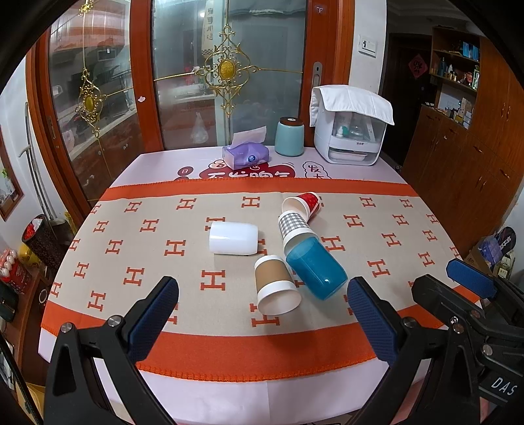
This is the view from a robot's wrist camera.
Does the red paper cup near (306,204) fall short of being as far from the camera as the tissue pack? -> Yes.
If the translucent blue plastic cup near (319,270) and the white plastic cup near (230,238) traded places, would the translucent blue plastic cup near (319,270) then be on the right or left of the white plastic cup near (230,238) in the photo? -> Left.
